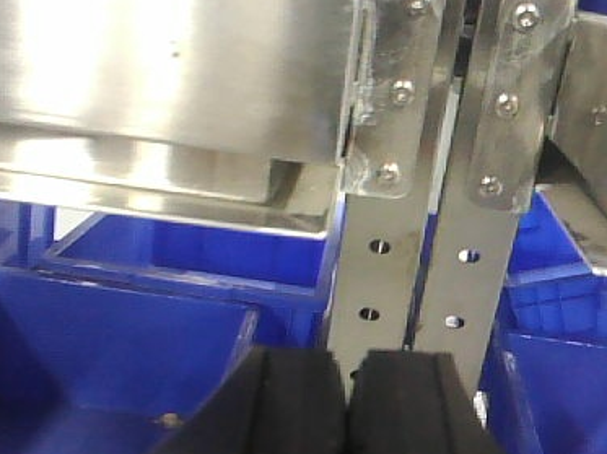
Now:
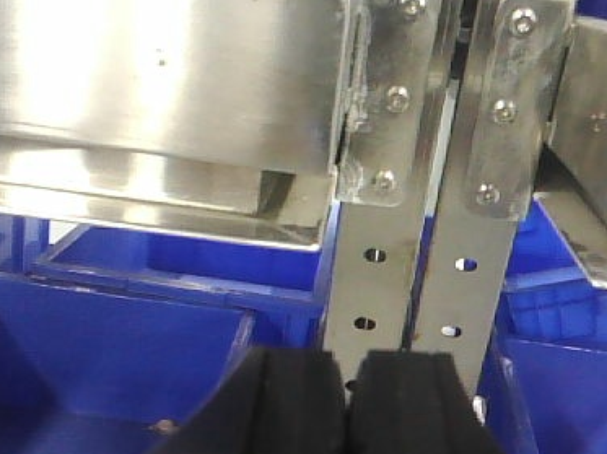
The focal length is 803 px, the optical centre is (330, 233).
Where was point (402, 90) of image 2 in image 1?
[407, 84]
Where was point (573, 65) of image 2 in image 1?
[575, 59]
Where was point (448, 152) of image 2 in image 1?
[452, 146]
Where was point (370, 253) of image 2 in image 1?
[374, 244]
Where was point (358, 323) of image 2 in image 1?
[363, 313]
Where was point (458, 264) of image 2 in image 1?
[461, 256]
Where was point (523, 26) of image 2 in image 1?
[526, 21]
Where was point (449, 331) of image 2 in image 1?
[453, 321]
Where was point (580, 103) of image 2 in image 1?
[581, 96]
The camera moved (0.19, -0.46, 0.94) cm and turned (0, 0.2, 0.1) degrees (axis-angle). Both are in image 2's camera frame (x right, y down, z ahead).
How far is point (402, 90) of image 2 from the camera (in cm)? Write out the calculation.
Match in image 1: (407, 84)
Lens distortion: small
With the camera's turn undone = (407, 84) rotated by (0, -0.2, -0.1) degrees = (404, 84)
Disparity in y = 84 − 90 = -6 px, too small to triangulate
Depth by eye ≈ 41.8 cm
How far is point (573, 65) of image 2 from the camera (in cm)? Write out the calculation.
Match in image 1: (575, 59)
Lens distortion: small
With the camera's turn undone = (575, 59) rotated by (0, -0.2, -0.1) degrees = (572, 59)
Disparity in y = 59 − 65 = -6 px, too small to triangulate
Depth by eye ≈ 41.1 cm
